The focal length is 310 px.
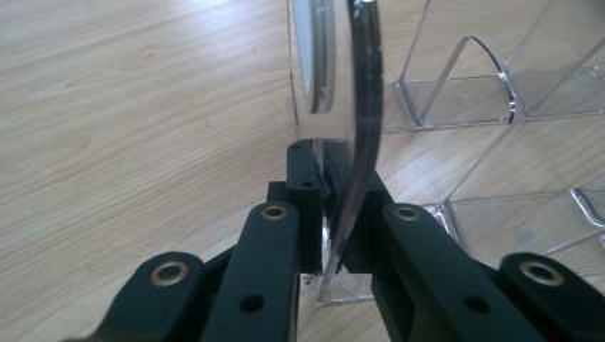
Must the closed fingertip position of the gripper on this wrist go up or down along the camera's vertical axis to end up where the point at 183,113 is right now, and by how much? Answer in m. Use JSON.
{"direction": "up", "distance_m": 0.036}

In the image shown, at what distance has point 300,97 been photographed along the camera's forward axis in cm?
21.9

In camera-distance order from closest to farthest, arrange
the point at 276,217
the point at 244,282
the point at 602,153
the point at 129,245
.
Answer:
the point at 244,282, the point at 276,217, the point at 129,245, the point at 602,153

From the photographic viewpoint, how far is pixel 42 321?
0.15 meters

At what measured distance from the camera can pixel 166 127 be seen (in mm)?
208

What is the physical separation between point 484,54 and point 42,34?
0.37 meters

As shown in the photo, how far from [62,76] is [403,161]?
0.848 feet

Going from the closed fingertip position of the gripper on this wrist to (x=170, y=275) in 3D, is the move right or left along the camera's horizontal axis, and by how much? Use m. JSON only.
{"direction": "left", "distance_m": 0.031}

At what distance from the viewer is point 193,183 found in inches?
7.34

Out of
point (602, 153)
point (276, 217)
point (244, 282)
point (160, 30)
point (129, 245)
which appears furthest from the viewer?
point (160, 30)

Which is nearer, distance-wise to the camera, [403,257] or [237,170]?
[403,257]

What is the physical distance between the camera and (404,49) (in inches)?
9.80

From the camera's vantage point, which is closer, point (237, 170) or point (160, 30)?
point (237, 170)

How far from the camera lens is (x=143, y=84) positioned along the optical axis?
22.9 cm

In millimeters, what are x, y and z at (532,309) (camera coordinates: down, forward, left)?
(24, 53, -40)

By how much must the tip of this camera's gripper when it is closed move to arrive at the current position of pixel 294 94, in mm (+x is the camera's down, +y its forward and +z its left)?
(-51, 116, 10)

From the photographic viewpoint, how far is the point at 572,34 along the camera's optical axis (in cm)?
25.3

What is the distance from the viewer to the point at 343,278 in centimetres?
15.8

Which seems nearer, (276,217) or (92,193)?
(276,217)

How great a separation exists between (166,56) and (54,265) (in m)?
0.17

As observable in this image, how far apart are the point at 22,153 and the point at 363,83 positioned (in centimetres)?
23.9

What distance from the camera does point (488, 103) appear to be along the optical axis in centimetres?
21.9

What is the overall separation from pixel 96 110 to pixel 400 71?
223mm

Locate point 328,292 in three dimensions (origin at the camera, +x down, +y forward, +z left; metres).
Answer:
(0.061, 0.155, -0.013)

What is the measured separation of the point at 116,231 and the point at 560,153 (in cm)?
27.4

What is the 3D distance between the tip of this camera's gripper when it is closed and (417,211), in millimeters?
41

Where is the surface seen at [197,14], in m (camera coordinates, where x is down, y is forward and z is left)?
(-0.139, 0.273, 0.093)
